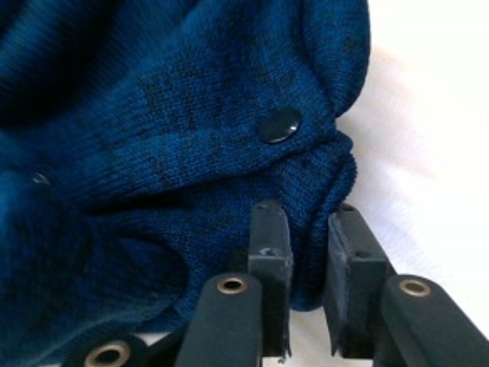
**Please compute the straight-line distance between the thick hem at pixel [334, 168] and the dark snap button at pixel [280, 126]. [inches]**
About 0.7in, straight-line.

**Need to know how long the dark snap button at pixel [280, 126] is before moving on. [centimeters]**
About 1.2cm, I think.

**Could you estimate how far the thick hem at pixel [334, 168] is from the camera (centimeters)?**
Roughly 9.6cm from the viewpoint.

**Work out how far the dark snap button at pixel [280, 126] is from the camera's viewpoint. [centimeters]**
The camera is 9.5cm from the dark snap button at pixel [280, 126].

